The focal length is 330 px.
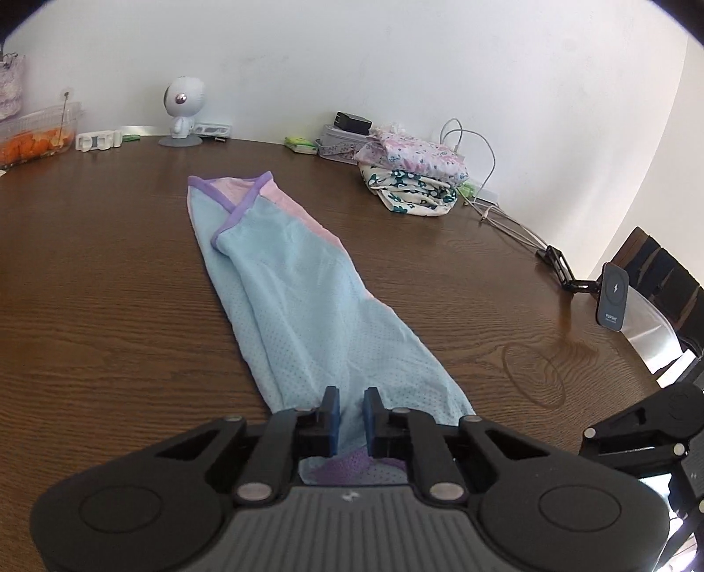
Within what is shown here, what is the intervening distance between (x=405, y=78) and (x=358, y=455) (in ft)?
2.358

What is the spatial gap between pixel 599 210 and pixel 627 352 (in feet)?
2.728

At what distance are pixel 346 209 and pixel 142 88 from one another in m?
0.535

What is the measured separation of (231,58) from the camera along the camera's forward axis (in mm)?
459

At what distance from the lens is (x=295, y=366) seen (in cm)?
17.4

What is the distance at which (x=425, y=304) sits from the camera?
0.295 m

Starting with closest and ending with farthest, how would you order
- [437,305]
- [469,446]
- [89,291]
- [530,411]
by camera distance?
[469,446], [89,291], [530,411], [437,305]

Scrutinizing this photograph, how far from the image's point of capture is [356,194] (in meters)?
0.468

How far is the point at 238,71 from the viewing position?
1.584 feet

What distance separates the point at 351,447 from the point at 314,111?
658mm

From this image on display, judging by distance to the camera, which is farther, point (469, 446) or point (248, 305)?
point (248, 305)

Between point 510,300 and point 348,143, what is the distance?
1.427 ft

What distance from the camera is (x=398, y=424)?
108 millimetres

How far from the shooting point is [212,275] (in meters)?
0.231

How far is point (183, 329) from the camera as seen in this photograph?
0.637 ft

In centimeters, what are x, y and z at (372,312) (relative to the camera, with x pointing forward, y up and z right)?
(23.7, 0.4, 1.5)

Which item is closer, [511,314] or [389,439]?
[389,439]

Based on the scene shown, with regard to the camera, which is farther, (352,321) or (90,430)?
(352,321)

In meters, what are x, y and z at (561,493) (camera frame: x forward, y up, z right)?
(0.050, -0.036, 0.043)

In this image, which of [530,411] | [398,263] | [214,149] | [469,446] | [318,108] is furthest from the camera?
[318,108]

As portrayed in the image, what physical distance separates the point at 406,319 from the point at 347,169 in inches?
16.21

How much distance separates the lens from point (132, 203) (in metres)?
0.291

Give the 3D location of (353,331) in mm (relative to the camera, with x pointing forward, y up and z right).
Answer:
(216, -9, 1)
